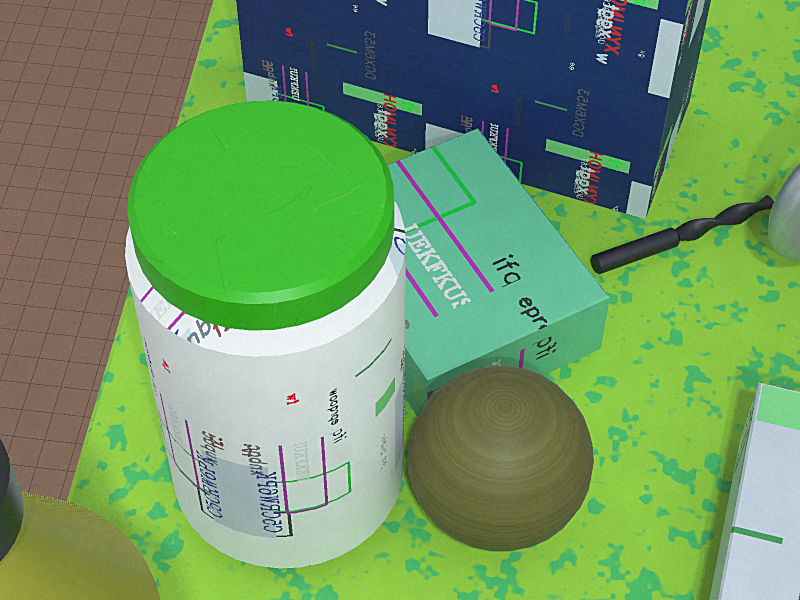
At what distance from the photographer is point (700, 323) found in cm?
56.0

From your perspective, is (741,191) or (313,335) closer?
(313,335)

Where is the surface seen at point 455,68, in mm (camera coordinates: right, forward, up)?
(19, 563, 81)

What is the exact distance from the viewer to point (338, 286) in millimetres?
398

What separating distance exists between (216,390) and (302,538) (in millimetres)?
80

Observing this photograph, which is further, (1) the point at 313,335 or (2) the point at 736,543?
(2) the point at 736,543

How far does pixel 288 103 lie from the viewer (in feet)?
1.41

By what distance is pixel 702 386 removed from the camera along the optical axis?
0.54 m

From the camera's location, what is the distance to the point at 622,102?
0.55 meters

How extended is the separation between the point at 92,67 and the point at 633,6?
128.4cm

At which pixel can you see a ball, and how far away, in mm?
(500,458), 466 mm

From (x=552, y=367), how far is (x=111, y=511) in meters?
0.15

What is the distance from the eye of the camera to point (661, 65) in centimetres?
52.6

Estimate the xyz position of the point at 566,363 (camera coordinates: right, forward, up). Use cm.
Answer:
(5.7, 54.8, -2.2)

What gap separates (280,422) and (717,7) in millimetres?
315

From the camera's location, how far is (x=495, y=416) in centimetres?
47.0

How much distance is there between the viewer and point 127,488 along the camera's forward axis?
1.706ft

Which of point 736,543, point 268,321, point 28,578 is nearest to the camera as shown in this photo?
point 28,578
